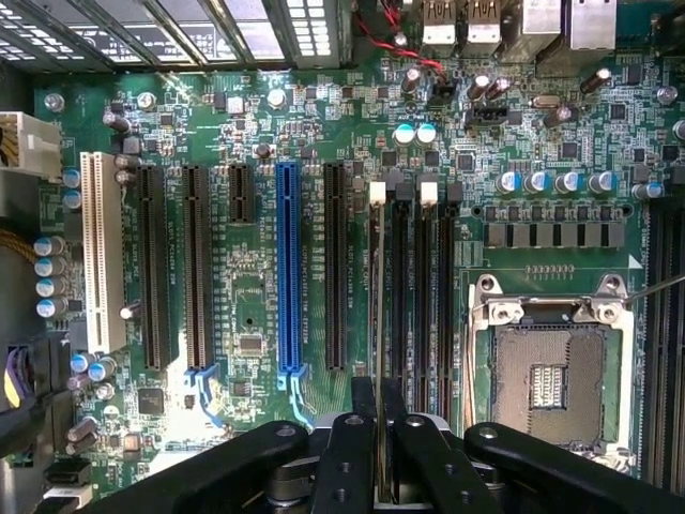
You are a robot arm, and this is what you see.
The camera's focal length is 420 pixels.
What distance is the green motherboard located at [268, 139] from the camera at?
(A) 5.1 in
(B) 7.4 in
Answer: B
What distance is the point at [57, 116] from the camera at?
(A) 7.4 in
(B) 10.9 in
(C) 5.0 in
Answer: A
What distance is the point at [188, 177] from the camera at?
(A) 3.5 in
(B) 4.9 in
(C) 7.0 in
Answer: C
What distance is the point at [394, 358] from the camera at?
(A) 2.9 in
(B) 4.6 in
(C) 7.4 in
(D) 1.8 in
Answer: C
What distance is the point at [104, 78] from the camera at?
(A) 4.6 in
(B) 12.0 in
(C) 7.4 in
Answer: C
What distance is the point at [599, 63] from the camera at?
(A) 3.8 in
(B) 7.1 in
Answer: B
